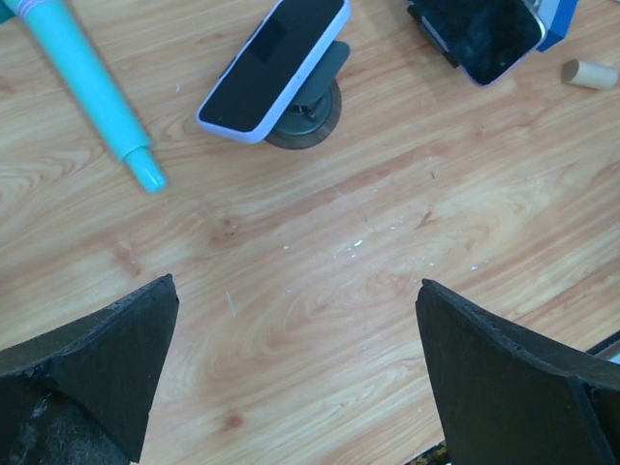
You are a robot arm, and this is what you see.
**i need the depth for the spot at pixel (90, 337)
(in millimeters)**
about 87 mm

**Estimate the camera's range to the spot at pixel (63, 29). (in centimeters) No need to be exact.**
about 33 cm

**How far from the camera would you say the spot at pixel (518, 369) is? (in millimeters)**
about 83 mm

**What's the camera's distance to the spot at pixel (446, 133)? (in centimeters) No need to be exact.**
about 43 cm

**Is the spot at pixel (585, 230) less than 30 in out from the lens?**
yes

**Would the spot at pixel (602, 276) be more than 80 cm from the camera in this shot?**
no

